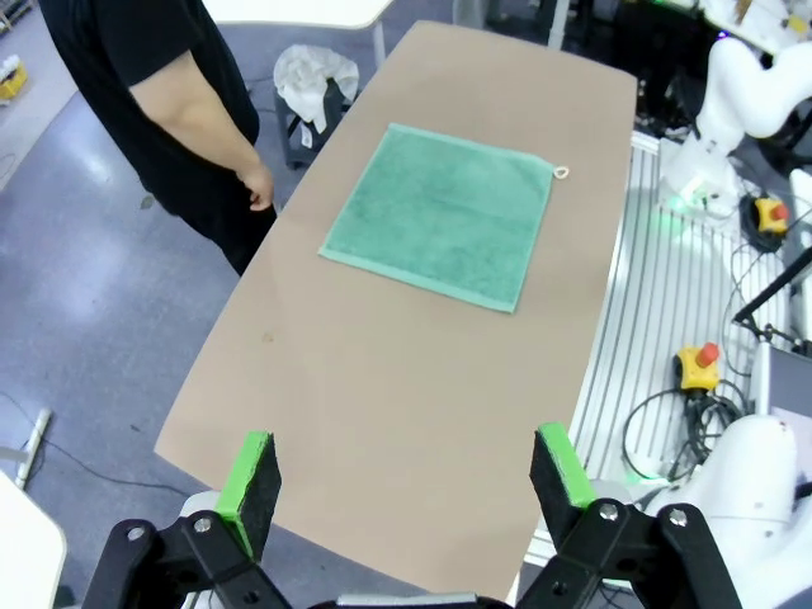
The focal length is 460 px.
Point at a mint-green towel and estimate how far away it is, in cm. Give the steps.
Pixel: (440, 215)
Opposite edges: (357, 185), (534, 239)
Size in pixels = √((534 - 357)² + (239 - 185)²) = 185 px
Real size ≈ 34.0 cm
Distance = focal length × real size / size in pixels = 460 × 34.0 / 185 = 84.5 cm
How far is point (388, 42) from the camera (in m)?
2.390
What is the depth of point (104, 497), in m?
1.469
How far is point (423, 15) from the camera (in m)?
2.502
